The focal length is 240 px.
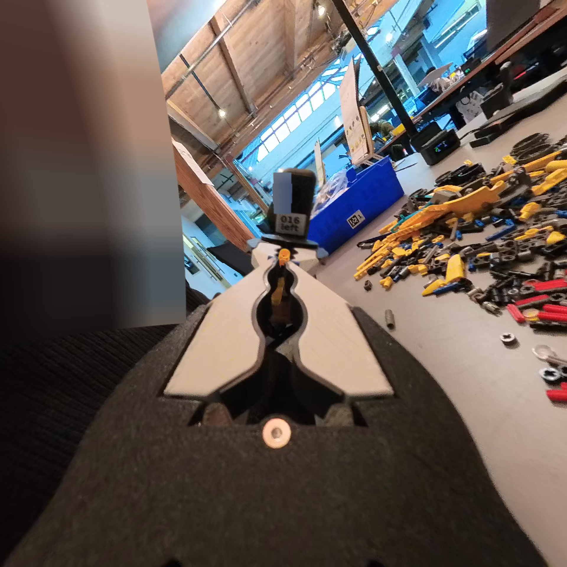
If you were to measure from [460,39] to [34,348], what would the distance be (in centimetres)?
734.8

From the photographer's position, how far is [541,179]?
10.01 inches

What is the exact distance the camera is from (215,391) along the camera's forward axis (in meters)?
0.064

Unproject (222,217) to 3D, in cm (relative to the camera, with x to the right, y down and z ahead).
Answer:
(-53.1, -56.9, 205.9)

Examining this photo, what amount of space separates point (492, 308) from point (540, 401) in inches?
2.81

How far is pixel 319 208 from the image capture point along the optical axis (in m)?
0.629

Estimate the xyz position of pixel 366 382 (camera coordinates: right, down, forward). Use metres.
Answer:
(0.023, 0.028, 0.067)

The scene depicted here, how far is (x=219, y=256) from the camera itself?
1.356 m

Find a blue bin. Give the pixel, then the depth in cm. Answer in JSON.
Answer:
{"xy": [353, 202], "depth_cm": 58.6}

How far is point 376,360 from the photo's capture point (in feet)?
0.241

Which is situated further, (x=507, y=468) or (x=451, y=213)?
(x=451, y=213)

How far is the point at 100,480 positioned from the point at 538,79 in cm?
345.6

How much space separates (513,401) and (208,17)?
2.862 m

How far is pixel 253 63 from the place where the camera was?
4529 millimetres

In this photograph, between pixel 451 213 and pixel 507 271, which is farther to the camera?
pixel 451 213

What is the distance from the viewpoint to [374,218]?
60.7cm

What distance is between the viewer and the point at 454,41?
15.158 feet

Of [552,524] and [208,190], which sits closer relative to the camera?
[552,524]
